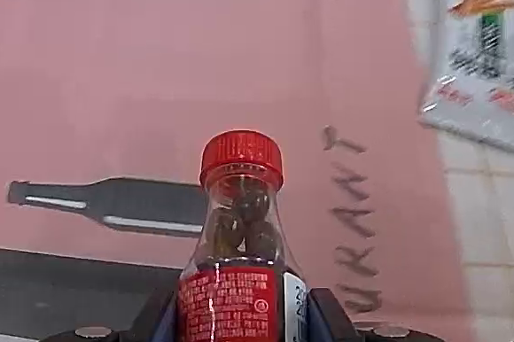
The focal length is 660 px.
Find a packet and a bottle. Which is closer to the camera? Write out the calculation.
Packet: pixel (478, 95), depth ≈ 30.7 cm
Bottle: pixel (243, 294), depth ≈ 13.0 cm
Comparison: 13.0 < 30.7
Answer: bottle
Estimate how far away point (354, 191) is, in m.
0.269
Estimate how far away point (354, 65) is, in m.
0.313
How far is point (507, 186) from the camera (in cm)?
28.4
